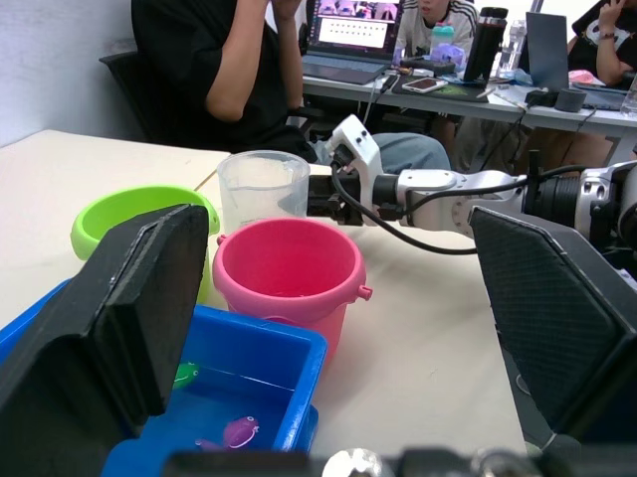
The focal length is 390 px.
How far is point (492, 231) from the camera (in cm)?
9.0
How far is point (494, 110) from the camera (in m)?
1.023
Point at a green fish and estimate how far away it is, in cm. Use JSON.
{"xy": [189, 370], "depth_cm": 28.5}
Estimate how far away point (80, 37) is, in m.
0.784
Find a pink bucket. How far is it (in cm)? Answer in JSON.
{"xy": [284, 270], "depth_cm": 35.8}
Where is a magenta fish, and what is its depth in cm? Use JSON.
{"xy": [242, 429], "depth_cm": 25.6}
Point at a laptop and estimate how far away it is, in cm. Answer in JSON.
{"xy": [352, 34], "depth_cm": 128.2}
